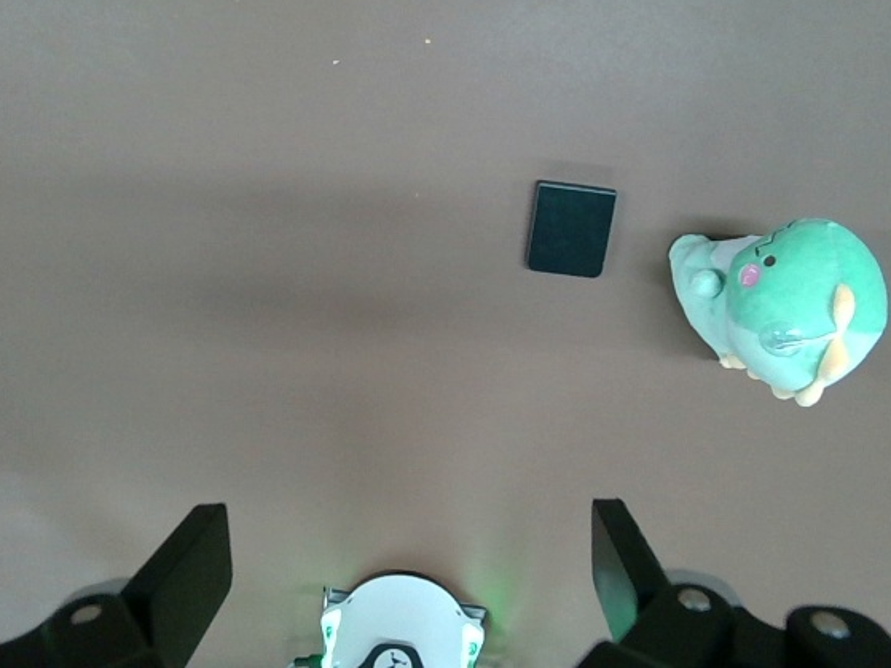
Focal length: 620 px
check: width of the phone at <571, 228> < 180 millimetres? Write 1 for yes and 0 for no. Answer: 1
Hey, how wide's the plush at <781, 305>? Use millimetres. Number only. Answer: 157
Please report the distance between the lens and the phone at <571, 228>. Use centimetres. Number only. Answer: 57.1
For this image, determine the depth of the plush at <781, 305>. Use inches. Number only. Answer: 16.4
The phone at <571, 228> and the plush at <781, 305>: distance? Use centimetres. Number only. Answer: 20.2
